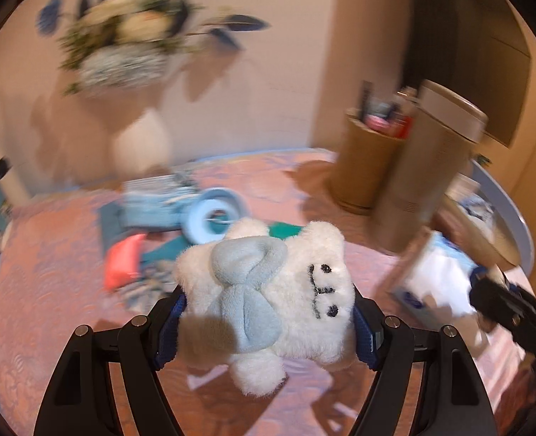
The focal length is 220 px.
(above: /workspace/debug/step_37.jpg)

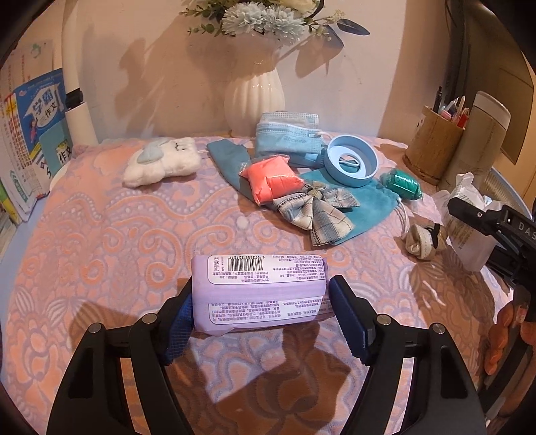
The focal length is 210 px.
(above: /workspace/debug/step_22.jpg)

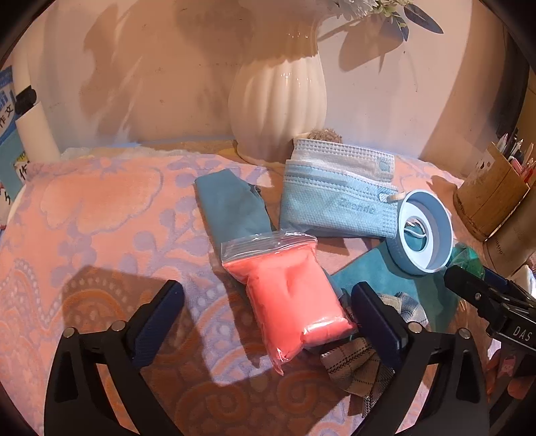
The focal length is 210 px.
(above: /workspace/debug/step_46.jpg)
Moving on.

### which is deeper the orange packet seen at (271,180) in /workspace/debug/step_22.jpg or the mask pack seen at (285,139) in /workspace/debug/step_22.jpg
The mask pack.

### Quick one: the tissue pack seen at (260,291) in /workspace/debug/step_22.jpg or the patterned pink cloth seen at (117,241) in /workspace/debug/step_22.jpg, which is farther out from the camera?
The patterned pink cloth.

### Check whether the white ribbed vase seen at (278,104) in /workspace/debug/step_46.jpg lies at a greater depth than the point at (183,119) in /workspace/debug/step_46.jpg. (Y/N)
N.

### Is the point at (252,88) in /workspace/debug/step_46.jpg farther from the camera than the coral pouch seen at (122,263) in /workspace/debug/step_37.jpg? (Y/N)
N.

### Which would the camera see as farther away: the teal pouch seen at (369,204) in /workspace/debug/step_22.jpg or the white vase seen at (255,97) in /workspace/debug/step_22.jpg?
The white vase.

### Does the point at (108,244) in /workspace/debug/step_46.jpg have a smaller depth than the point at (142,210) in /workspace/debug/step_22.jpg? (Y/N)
Y.

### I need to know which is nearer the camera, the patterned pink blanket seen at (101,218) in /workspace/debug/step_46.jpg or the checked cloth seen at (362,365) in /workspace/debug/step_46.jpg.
The checked cloth.

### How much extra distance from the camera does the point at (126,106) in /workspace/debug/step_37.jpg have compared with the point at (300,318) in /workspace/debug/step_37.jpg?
About 12.6 centimetres.

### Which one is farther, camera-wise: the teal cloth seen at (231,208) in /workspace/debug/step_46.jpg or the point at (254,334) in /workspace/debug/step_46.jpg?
The teal cloth seen at (231,208) in /workspace/debug/step_46.jpg.

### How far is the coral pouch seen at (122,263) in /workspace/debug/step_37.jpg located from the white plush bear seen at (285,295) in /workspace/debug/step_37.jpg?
About 17.2 centimetres.

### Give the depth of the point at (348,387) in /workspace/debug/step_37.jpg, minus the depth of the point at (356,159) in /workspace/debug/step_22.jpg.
-10.0 centimetres.

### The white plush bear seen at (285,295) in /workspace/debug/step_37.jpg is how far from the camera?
About 8.1 centimetres.

